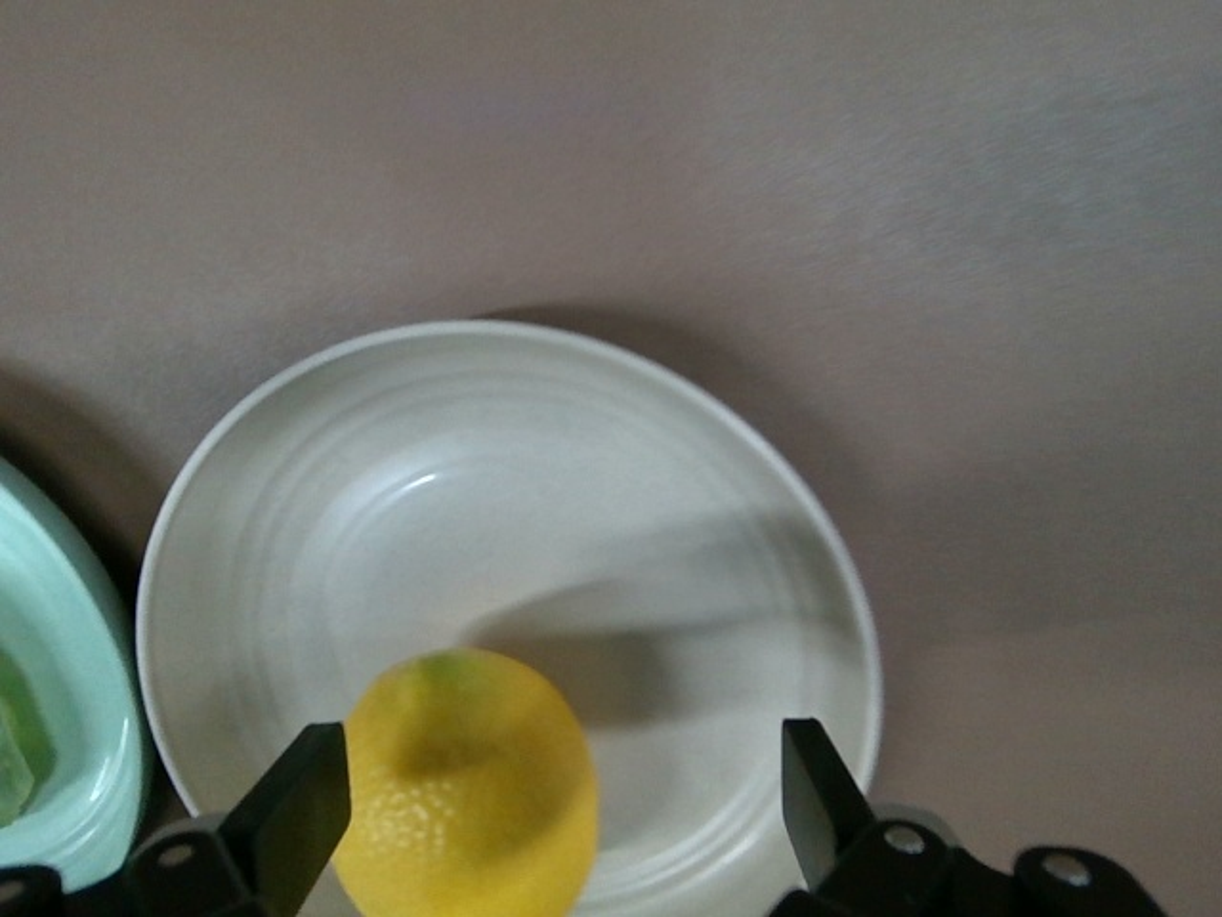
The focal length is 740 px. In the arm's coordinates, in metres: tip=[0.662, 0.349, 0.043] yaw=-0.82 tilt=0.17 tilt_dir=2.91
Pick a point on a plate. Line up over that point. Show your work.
Plate: pixel (524, 491)
Going straight down, the gripper lands at: (594, 651)
Error right in the image ~ -0.018 m
Error up in the image ~ 0.045 m
Image right, in the arm's axes = (cos(yaw), sin(yaw)) = (cos(-0.82), sin(-0.82)) = (0.682, -0.731)
Image up, in the arm's axes = (-sin(yaw), cos(yaw)) = (0.731, 0.682)
Move = error right * image right + error up * image up = -0.018 * (0.682, -0.731) + 0.045 * (0.731, 0.682) = (0.021, 0.044) m
Goal = tip + move = (0.662, 0.349) + (0.021, 0.044) = (0.683, 0.393) m
Distance to move = sqrt(0.021**2 + 0.044**2) = 0.049 m
Lined up already (within 0.02 m)? 0.049 >= 0.02, so no
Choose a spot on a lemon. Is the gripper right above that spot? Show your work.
Lemon: pixel (472, 782)
Going straight down, the gripper lands at: (594, 651)
Error right in the image ~ -0.019 m
Error up in the image ~ -0.007 m
Image right, in the arm's axes = (cos(yaw), sin(yaw)) = (cos(-0.82), sin(-0.82)) = (0.682, -0.731)
Image up, in the arm's axes = (-sin(yaw), cos(yaw)) = (0.731, 0.682)
Move = error right * image right + error up * image up = -0.019 * (0.682, -0.731) + (-0.007) * (0.731, 0.682) = (-0.018, 0.009) m
Goal = tip + move = (0.662, 0.349) + (-0.018, 0.009) = (0.644, 0.358) m
Distance to move = sqrt((-0.018)**2 + 0.009**2) = 0.02012 m
Lined up (within 0.02 m)? 0.02012 >= 0.02, so no
